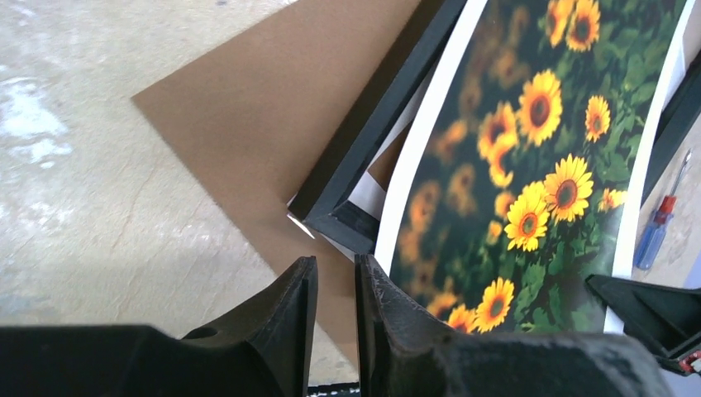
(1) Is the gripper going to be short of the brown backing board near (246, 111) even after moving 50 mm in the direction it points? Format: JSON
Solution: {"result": true}
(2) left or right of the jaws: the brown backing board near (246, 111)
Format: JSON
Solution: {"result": "left"}
